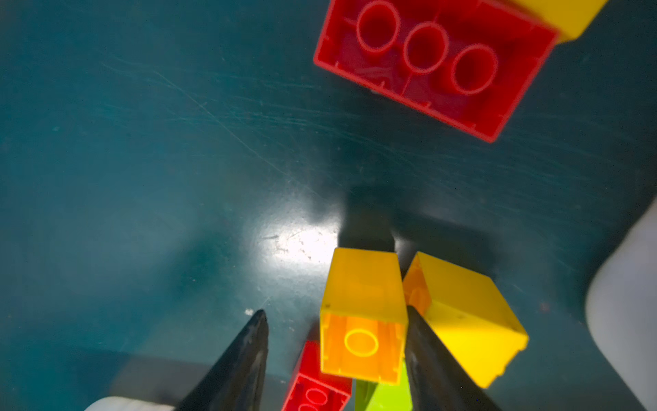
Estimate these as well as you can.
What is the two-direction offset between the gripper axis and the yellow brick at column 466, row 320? right: 5.3 cm / up: 0.6 cm
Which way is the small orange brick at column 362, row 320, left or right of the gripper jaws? right
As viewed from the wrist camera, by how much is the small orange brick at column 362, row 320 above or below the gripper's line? up: 0.9 cm
